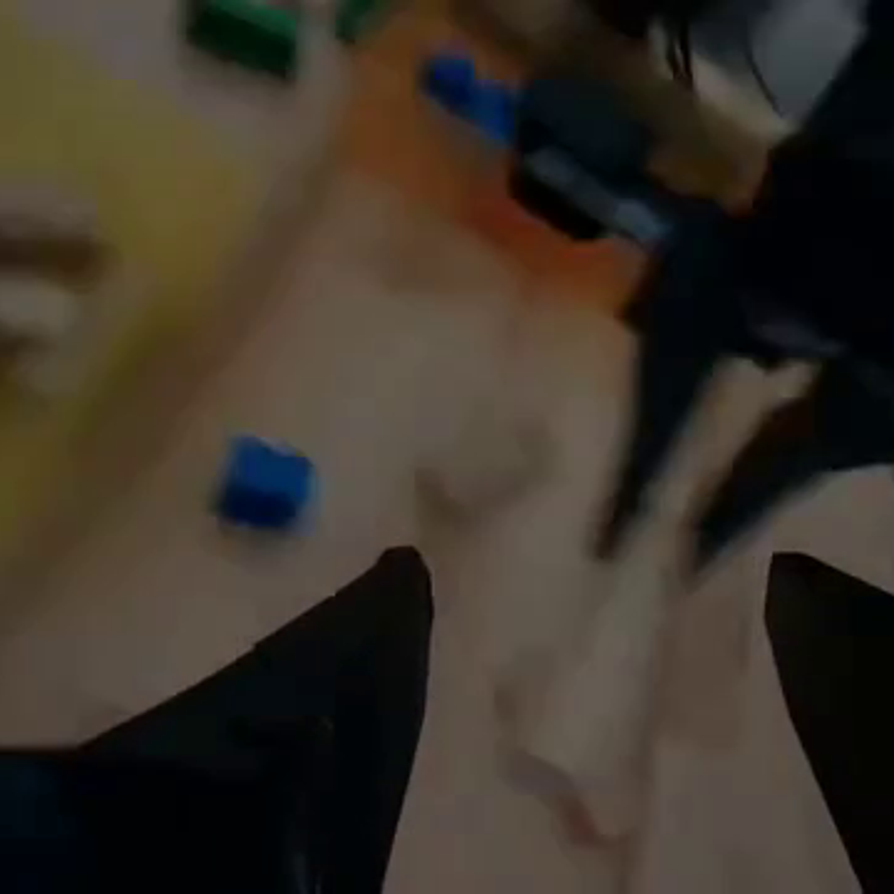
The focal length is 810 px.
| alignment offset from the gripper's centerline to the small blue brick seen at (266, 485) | 11.5 centimetres left, 6.1 centimetres down |
